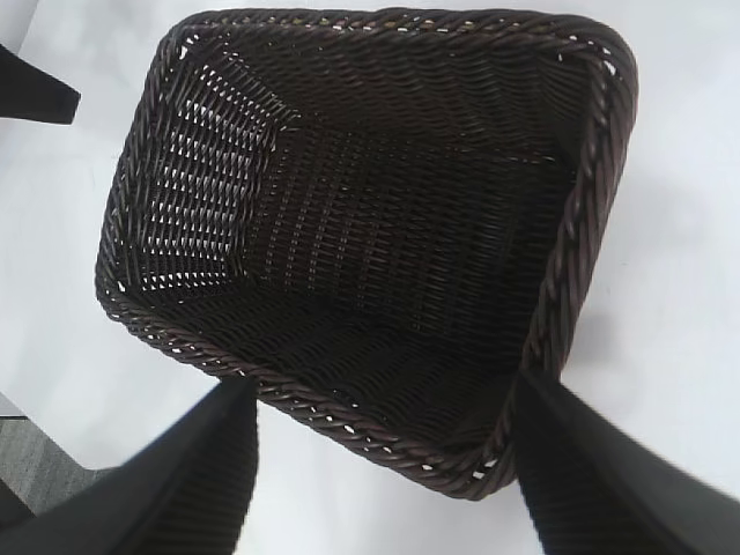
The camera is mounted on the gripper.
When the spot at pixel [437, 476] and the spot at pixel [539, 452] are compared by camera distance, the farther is the spot at pixel [437, 476].
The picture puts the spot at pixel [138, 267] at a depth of 38.3cm.
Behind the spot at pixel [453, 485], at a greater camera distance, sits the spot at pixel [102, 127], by 36.3cm.
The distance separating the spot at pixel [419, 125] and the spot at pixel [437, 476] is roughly 23.0cm.
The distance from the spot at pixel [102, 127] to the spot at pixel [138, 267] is 27.5cm.
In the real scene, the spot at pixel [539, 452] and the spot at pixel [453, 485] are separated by 13.0cm, point to point.
